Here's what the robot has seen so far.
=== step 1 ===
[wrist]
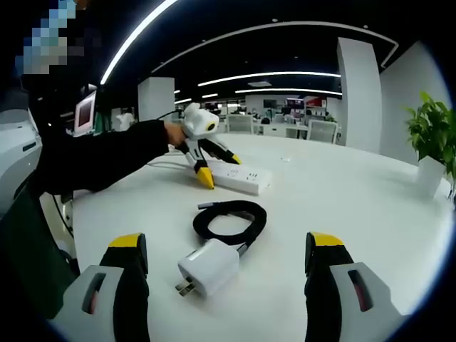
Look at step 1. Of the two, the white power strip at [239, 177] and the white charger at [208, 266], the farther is the white power strip.
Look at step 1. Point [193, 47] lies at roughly 2.64 m from the camera.
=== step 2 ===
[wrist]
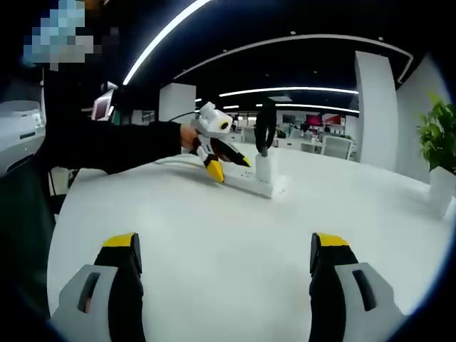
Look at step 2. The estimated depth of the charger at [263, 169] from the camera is 0.26 m.
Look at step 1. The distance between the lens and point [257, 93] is 5.01 m.
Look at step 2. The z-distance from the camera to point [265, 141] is 0.25 m.
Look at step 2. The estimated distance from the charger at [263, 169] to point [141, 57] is 3.65 m.
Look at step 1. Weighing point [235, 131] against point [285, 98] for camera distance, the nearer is point [235, 131].
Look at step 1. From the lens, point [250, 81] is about 4.72 m away.
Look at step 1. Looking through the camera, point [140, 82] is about 4.20 m away.
